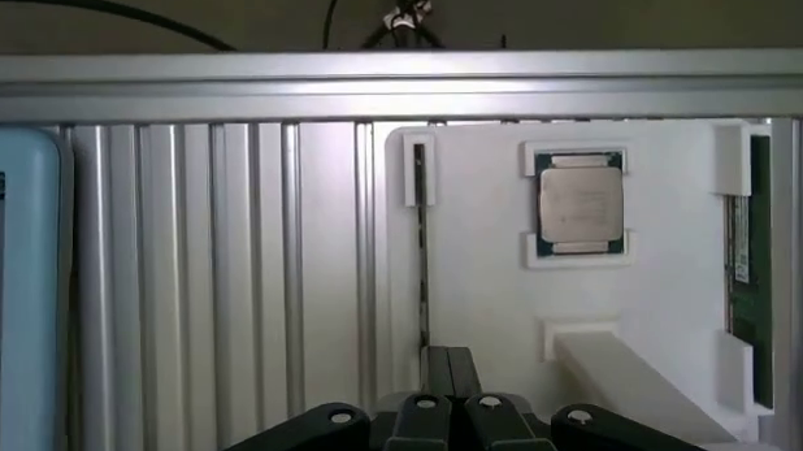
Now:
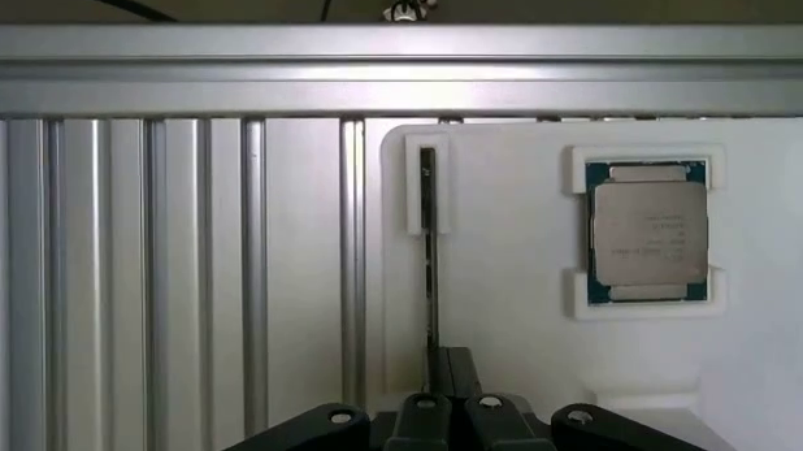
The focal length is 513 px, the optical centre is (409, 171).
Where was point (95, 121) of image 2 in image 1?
[172, 126]
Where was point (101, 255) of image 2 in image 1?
[178, 225]
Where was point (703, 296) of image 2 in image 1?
[621, 250]
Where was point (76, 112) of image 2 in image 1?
[158, 119]
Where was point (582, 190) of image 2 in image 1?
[532, 173]
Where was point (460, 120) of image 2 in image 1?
[444, 122]
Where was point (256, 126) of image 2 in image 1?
[291, 128]
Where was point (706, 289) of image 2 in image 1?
[623, 245]
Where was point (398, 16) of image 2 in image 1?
[397, 22]
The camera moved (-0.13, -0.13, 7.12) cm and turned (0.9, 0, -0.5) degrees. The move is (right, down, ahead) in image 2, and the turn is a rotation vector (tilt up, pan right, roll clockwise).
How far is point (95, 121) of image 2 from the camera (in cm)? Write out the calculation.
Match in image 1: (172, 126)
Lens distortion: small
Without the rotation = (172, 126) rotated by (-0.9, 0, 0.5) degrees = (173, 132)
Disparity in x = 173 − 95 = 78 px
Pixels from centre = 173 − 409 = -236 px
Depth = (focal length × move right − pixels from centre × move ahead) ÷ disparity = (513 × (-0.13) − (-236) × 7.12) ÷ 78 = (-66.69 − (-1680.32)) ÷ 78 = 1613.63 ÷ 78 = 20.7 cm
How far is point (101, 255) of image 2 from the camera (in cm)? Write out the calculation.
Match in image 1: (178, 225)
Lens distortion: small
Without the rotation = (178, 225) rotated by (-0.9, 0, 0.5) degrees = (177, 231)
Disparity in x = 177 − 101 = 76 px
Pixels from centre = 177 − 409 = -232 px
Depth = (focal length × move right − pixels from centre × move ahead) ÷ disparity = (513 × (-0.13) − (-232) × 7.12) ÷ 76 = (-66.69 − (-1651.84)) ÷ 76 = 1585.15 ÷ 76 = 20.9 cm
